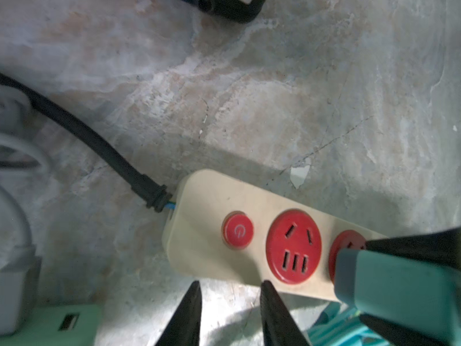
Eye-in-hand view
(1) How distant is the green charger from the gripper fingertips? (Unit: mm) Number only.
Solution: 72
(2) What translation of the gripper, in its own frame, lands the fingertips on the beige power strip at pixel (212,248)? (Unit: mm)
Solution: left by 9, up by 15 and forward by 9
